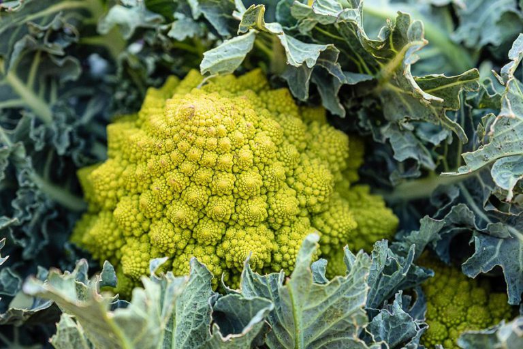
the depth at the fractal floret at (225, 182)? ~38.3 centimetres
